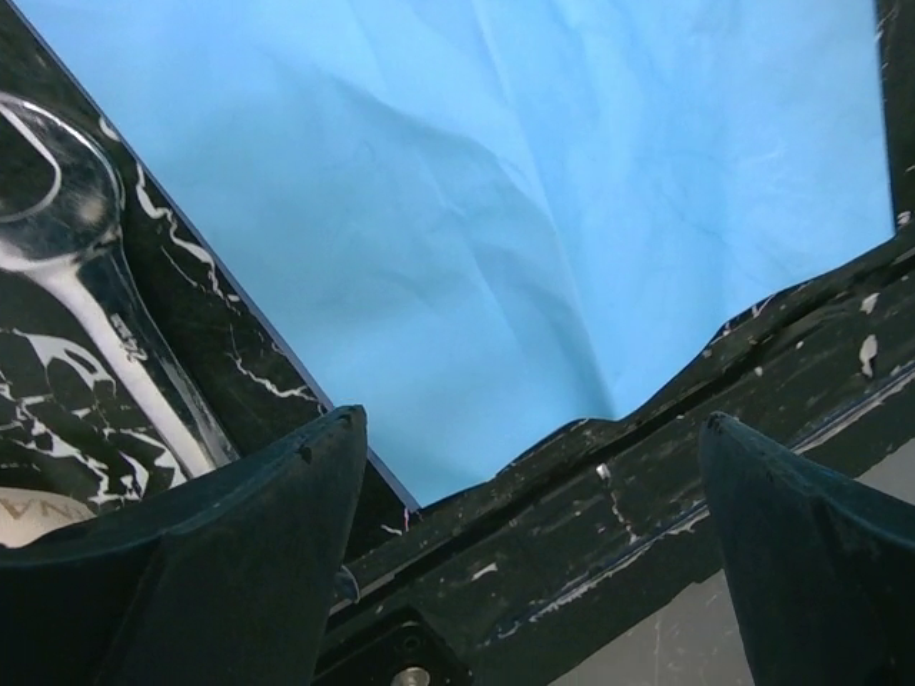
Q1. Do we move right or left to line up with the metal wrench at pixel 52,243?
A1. Left

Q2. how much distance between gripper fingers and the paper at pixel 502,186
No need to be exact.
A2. About 10 centimetres

